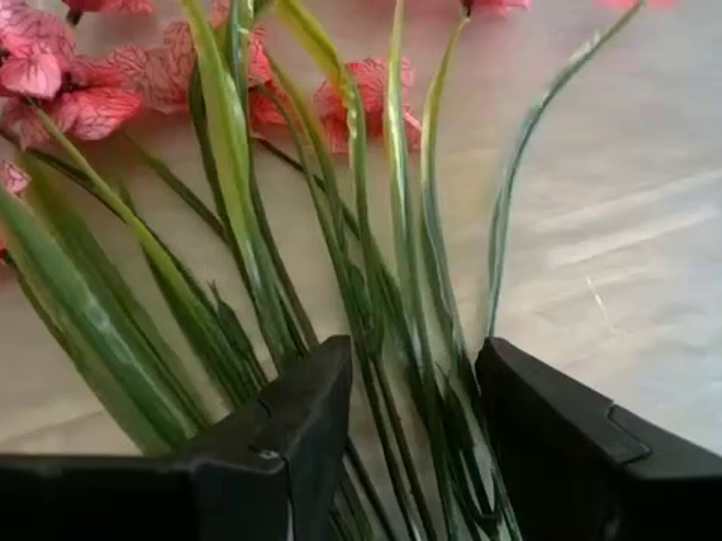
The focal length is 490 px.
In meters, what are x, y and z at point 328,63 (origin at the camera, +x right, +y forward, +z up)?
(-0.009, 0.132, 0.056)

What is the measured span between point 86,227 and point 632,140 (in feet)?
0.466

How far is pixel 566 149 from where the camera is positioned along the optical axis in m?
0.127

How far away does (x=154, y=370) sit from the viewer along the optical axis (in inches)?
4.33

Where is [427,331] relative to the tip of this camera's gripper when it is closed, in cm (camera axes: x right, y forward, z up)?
(0.7, 0.5, 0.6)

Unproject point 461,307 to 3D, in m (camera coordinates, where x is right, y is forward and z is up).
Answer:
(0.023, 0.115, -0.009)

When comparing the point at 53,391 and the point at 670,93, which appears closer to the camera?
the point at 53,391

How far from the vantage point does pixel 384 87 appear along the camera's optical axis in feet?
0.422

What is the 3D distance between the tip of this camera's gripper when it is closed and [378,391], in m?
0.010

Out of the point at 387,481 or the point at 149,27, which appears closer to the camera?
the point at 387,481

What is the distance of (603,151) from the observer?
12.7 centimetres

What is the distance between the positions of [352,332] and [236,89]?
67mm

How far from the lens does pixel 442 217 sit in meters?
0.121

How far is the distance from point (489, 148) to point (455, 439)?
0.073 m

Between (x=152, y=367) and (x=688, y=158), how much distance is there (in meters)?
0.144

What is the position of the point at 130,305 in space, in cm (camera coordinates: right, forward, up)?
(-5.5, 11.5, -0.8)

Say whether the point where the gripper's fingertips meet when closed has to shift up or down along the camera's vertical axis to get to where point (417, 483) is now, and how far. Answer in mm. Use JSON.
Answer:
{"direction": "down", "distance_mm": 27}

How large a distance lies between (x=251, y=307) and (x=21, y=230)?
5.4cm

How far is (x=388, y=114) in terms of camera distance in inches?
4.89

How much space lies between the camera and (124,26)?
0.449 feet

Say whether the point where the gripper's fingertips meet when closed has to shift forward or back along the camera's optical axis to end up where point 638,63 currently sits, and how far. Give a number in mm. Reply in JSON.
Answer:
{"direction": "forward", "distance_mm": 29}

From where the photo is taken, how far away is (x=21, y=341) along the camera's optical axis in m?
0.109

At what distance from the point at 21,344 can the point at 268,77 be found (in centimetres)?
8.7

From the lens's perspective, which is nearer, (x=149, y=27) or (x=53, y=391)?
(x=53, y=391)

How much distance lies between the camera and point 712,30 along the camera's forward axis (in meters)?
0.144
